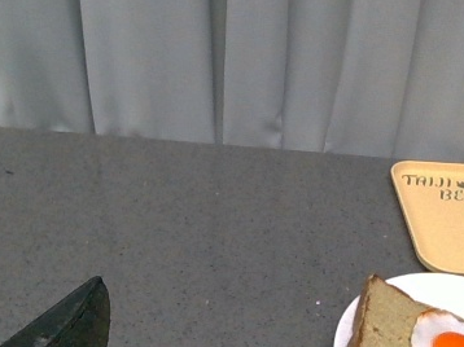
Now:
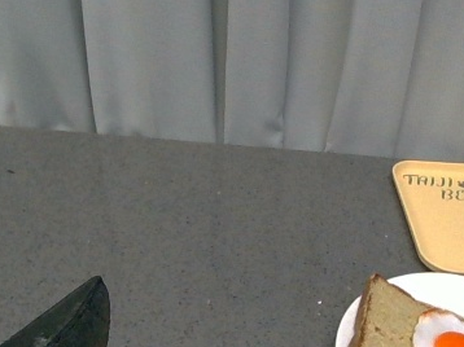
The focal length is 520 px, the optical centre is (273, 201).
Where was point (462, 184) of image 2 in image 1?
[460, 184]
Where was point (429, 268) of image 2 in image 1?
[428, 268]
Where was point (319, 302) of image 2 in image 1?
[317, 302]
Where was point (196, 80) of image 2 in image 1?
[195, 81]
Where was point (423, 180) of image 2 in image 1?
[421, 180]
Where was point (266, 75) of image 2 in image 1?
[264, 76]
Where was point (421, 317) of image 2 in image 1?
[420, 318]
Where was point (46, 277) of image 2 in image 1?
[44, 278]
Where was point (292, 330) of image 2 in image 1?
[290, 331]
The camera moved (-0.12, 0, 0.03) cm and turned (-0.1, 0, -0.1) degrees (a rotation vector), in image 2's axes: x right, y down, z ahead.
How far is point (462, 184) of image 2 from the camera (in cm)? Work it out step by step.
Same point in image 1: (460, 184)
Lens distortion: small
Corrected for the turn = (460, 184) rotated by (0.1, 0, 0.1) degrees = (460, 183)
Disparity in x = 460 - 462 = -2 px, too small to triangulate
Depth by eye ≈ 68.5 cm
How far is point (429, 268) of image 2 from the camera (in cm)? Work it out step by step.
Same point in image 1: (428, 268)
Lens distortion: small
Corrected for the turn = (428, 268) rotated by (0.1, 0, 0.1) degrees = (428, 267)
Disparity in x = 428 - 429 = -1 px, too small to triangulate
Depth by eye ≈ 52.8 cm
